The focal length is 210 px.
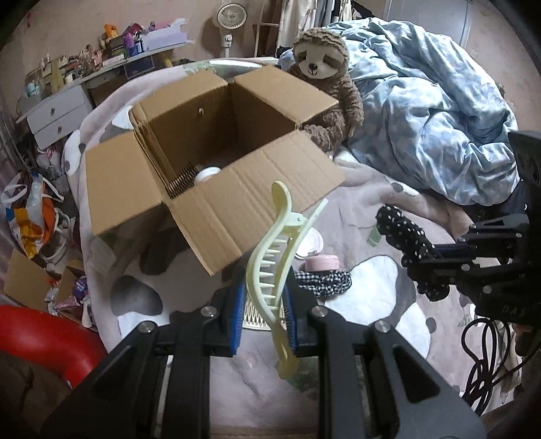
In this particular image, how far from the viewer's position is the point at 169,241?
0.325 meters

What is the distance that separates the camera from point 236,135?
0.380 m

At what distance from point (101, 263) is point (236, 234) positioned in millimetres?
297

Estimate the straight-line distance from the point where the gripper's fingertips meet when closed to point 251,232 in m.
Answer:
0.060

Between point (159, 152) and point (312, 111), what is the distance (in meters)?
0.246

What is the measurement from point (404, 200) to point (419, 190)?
0.067 metres

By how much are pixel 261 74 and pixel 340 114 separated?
0.217 m

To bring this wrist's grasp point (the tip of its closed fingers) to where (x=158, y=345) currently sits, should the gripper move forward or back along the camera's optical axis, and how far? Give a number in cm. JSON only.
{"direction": "back", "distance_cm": 6.9}

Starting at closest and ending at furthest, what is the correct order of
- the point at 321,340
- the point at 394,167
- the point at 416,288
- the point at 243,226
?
the point at 321,340, the point at 243,226, the point at 416,288, the point at 394,167

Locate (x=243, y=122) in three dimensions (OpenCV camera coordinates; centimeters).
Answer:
(-3.7, -17.0, 33.5)

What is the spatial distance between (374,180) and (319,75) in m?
0.249

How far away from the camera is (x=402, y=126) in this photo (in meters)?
0.344

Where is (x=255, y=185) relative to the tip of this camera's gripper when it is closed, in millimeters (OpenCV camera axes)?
(-9, -68, 70)

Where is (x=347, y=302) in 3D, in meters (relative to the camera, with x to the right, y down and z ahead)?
(0.126, 0.126, 0.285)

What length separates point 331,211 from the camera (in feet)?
1.219

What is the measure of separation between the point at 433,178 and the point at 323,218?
27.4 centimetres

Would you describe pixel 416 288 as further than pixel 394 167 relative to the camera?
No

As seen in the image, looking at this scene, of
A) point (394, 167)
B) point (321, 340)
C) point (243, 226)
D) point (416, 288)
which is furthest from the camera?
point (394, 167)

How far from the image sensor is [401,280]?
29.8 cm

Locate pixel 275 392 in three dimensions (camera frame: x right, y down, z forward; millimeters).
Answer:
(14, 238, 215)

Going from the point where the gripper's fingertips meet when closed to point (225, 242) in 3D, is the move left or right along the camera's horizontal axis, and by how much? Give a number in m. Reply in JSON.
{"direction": "left", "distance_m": 0.034}

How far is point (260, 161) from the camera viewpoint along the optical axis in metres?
0.212

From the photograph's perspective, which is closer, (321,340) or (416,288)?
(321,340)

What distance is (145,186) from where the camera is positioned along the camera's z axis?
0.636 feet

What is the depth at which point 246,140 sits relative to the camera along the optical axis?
36.9cm

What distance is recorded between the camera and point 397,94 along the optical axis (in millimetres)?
337

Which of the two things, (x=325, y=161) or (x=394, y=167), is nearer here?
(x=325, y=161)
